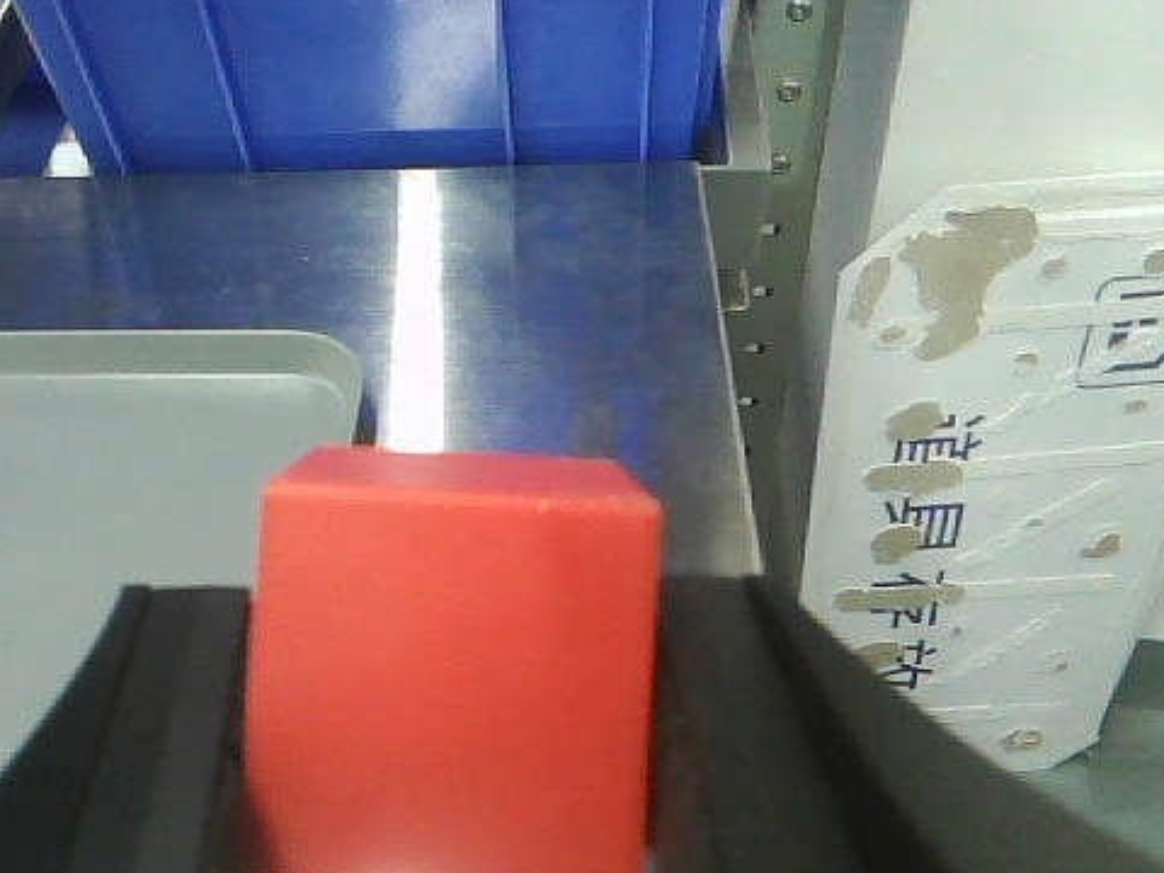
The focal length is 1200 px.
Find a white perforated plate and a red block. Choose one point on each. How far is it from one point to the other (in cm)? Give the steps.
White perforated plate: pixel (1024, 474), depth ≈ 95.0 cm
Red block: pixel (459, 692), depth ≈ 10.0 cm
Difference in the image plane ≈ 45.5 cm
Depth difference = 95.0 − 10.0 = 85.0 cm
Straight-line distance = √(difference in the image plane² + depth difference²) = √(45.5² + 85.0²) = 96.4 cm
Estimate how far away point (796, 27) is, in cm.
67.9
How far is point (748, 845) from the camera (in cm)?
8.2
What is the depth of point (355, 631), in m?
0.099
